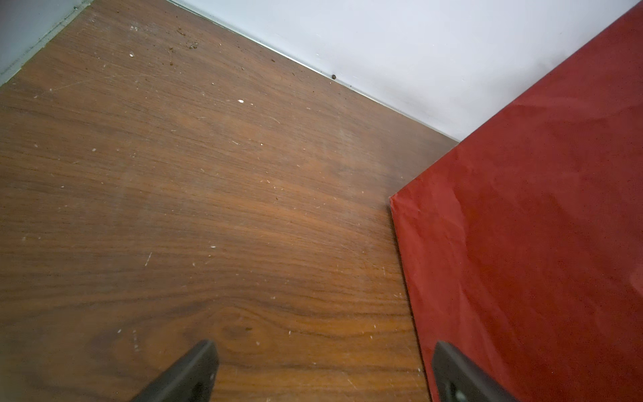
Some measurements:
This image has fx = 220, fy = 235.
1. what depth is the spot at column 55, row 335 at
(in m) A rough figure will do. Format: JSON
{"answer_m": 0.12}
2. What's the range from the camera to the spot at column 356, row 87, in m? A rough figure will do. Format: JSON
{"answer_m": 0.43}
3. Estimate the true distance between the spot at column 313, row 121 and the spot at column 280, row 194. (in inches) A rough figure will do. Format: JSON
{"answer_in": 5}
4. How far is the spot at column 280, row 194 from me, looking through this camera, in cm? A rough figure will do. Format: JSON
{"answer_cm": 22}
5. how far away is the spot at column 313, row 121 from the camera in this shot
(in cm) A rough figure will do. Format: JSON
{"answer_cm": 30}
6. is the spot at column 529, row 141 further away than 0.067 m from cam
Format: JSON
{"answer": true}
